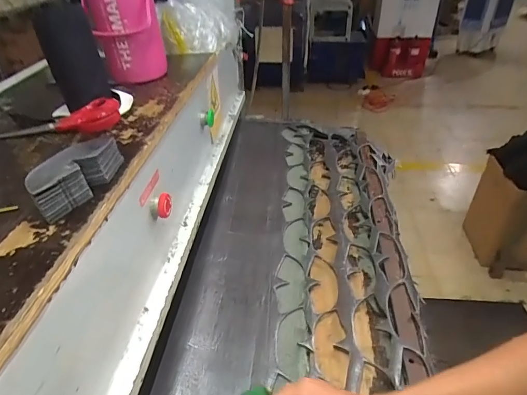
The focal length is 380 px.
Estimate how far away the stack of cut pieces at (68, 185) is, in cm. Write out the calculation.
Opposite edges: (33, 201), (117, 145)
Physical size ≈ 12.3 cm
Apparent size = √((117 − 33)² + (201 − 145)²) = 101 px
Depth = focal length × physical size ÷ apparent size = 380 × 12.3 ÷ 101 = 46.3 cm
